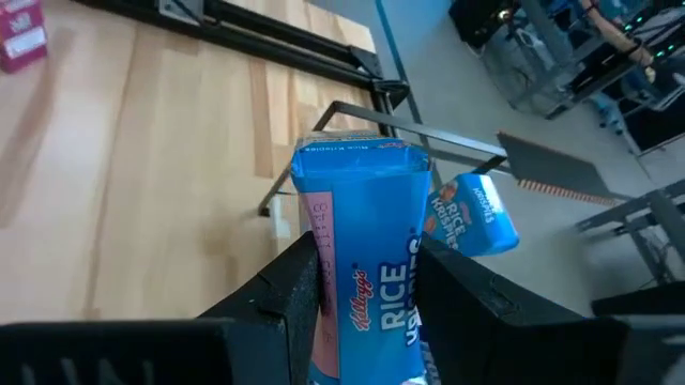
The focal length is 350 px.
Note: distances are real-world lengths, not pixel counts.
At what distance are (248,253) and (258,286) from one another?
30.0cm

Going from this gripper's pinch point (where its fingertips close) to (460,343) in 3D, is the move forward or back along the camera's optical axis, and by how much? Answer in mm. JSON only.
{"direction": "back", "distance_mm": 37}

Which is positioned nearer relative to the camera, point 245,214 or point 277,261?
point 277,261

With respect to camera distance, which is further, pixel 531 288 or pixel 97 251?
pixel 531 288

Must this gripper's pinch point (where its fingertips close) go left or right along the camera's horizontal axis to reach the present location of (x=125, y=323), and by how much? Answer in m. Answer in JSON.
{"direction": "left", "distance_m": 0.032}

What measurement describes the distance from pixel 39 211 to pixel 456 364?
13.59 inches

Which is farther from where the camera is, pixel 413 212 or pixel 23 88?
pixel 23 88

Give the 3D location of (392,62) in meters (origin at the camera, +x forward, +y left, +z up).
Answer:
(2.403, -0.362, 0.886)

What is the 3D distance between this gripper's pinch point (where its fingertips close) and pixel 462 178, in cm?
23.4

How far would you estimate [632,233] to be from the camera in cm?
247.8

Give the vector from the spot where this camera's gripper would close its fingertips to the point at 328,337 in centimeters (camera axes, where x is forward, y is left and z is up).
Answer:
(-0.9, 1.4, -2.4)

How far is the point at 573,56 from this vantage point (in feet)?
8.894

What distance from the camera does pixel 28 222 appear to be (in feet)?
0.910

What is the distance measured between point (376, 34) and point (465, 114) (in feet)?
2.843

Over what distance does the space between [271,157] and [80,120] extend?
194 millimetres

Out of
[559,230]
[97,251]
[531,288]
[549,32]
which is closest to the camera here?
[97,251]

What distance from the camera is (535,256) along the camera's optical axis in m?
2.105

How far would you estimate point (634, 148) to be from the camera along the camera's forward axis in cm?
403.1

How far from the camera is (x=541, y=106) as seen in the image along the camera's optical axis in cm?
319.0

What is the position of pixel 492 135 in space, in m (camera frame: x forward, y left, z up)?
(2.589, -1.140, 0.414)

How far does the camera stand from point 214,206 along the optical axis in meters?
0.362

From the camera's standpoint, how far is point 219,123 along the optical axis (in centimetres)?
41.6

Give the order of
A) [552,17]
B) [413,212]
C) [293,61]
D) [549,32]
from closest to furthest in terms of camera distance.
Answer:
[413,212]
[293,61]
[549,32]
[552,17]

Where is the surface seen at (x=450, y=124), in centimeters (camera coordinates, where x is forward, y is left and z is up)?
(236.7, -74.9, 45.0)

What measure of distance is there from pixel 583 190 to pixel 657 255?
0.666 meters

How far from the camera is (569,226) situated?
2.505 metres

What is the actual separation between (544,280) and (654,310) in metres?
0.520
